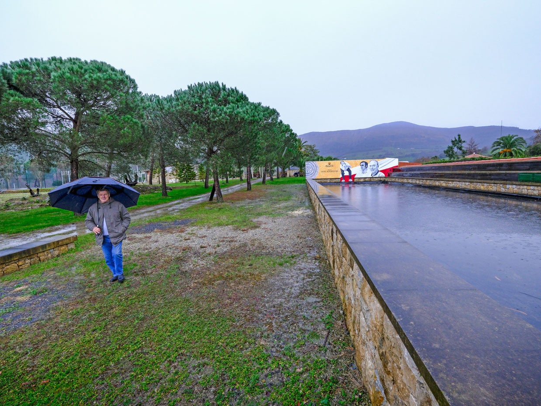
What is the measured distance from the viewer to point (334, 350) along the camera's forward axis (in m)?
2.70

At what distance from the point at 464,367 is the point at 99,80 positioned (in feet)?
47.7

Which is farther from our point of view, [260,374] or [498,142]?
[498,142]

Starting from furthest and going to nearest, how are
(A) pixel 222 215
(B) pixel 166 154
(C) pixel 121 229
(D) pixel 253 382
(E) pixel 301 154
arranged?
(E) pixel 301 154, (B) pixel 166 154, (A) pixel 222 215, (C) pixel 121 229, (D) pixel 253 382

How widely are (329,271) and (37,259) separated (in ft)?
22.1

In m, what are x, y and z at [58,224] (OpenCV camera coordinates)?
(-9.34, 0.93, 11.03)

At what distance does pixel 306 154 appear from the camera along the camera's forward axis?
2568 inches

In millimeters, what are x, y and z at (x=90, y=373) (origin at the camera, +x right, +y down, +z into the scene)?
(-1849, 1750, 2564)

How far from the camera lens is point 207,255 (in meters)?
5.92

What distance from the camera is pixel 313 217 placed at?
9.96 metres

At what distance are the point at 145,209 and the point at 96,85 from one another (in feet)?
21.7

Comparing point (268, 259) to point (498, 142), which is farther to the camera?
point (498, 142)

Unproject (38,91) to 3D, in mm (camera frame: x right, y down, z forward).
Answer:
(-10930, -5244, 11823)

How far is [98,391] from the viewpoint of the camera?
7.74 feet

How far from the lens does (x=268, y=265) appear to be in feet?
16.7

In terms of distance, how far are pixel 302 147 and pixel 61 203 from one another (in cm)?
6012

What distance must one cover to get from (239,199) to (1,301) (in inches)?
566

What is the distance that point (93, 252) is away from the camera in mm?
6541

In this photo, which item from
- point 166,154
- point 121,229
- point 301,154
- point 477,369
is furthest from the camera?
point 301,154

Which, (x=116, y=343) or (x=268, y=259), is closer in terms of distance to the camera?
(x=116, y=343)

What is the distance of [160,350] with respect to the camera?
2809 millimetres

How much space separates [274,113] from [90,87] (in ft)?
68.0

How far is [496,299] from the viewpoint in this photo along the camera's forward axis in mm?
2717
